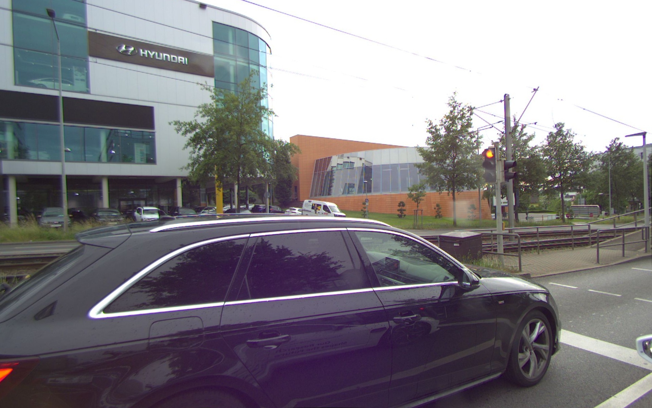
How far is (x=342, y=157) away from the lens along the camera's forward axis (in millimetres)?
58798

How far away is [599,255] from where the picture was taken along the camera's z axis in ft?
34.3

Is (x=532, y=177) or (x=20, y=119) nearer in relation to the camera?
(x=20, y=119)

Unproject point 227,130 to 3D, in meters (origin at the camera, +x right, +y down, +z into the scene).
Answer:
(-7.10, -5.14, 23.52)

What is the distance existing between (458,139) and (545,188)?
72.5 ft

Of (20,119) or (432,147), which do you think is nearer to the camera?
(20,119)

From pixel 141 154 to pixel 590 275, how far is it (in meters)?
33.0

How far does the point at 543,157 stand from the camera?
158 ft

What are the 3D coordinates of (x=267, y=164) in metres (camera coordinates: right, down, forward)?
(-4.73, -3.15, 26.05)

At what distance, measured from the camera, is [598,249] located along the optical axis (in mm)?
11753

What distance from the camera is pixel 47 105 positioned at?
26.8 meters

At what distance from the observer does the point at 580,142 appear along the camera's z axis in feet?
155

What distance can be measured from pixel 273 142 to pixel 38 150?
62.6 ft

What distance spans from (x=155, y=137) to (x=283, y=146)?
1361cm

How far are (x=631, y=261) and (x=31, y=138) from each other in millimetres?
36950

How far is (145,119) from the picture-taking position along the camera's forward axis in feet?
99.9

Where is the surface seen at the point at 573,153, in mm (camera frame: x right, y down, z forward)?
(33961, -7083, 46429)

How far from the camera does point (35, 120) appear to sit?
86.9ft

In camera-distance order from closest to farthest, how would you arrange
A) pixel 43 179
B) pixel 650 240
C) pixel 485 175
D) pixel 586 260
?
pixel 485 175, pixel 586 260, pixel 650 240, pixel 43 179

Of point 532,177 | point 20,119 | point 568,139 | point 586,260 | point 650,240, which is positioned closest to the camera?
point 586,260

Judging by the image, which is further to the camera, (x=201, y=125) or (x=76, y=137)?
(x=76, y=137)

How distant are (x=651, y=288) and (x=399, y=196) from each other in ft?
154

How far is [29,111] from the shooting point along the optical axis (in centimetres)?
2618
